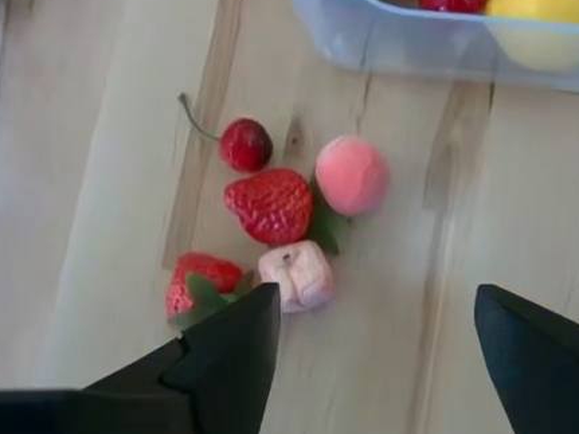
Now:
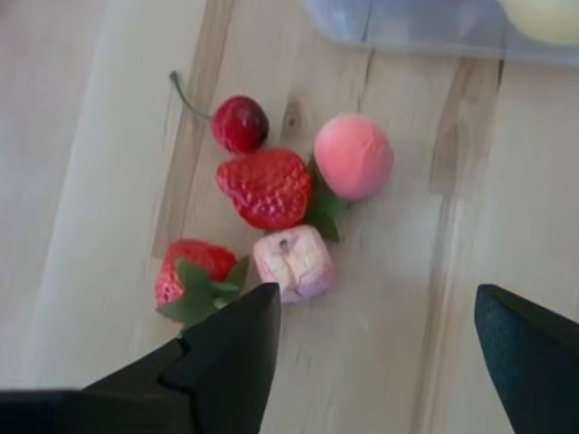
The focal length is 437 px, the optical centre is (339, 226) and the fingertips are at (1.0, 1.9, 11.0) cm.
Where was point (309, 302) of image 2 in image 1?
[310, 312]
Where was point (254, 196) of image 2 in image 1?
[259, 214]
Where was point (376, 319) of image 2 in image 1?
[374, 326]
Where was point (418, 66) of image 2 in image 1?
[414, 89]
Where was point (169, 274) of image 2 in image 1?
[180, 287]
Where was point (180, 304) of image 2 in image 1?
[190, 315]
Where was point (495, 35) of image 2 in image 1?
[486, 61]
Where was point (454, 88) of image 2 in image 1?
[448, 109]
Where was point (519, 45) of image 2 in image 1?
[509, 69]
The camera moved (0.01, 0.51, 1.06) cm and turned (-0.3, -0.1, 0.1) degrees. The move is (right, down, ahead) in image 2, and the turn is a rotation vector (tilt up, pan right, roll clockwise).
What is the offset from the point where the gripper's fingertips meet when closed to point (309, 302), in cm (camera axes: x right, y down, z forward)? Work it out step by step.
Match in image 1: (310, 312)
Lens distortion: small
With the camera's turn undone = (310, 312) rotated by (0.3, 0.1, -0.1) degrees = (311, 310)
Parallax in y = 310 - 302 = 8 px, too small to triangulate
Depth by eye: about 17.9 cm
Right of the camera = (x - centre x) * depth / focal length = (309 - 339) * 17.9 / 437 = -1.2 cm
Down from the camera = (y - centre y) * depth / focal length = (302 - 226) * 17.9 / 437 = 3.1 cm
From the fingertips = (right, down, depth) - fingertips = (-1.2, 3.1, 17.9) - (1.0, 1.9, 11.0) = (-2.2, 1.2, 6.9) cm
If I closed now, would that point be between the fingertips? no
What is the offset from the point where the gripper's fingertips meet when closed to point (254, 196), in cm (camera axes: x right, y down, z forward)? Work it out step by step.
Match in image 1: (259, 214)
Lens distortion: small
With the camera's turn undone = (259, 214) rotated by (0.3, 0.1, -0.1) degrees = (260, 212)
Parallax in y = 212 - 196 = 16 px
Pixels from centre = 212 - 226 = -14 px
Depth = (focal length * move down - pixels from centre * move ahead) / parallax = (437 * 0.51 - (-14) * 1.06) / 16 = (222.87 - (-14.84)) / 16 = 237.71 / 16 = 14.9 cm
Right of the camera = (x - centre x) * depth / focal length = (254 - 339) * 14.9 / 437 = -2.9 cm
Down from the camera = (y - centre y) * depth / focal length = (196 - 226) * 14.9 / 437 = -1.0 cm
From the fingertips = (right, down, depth) - fingertips = (-2.9, -1.0, 14.9) - (1.0, 1.9, 11.0) = (-3.9, -2.9, 3.9) cm
If I closed now, would that point be between the fingertips? no
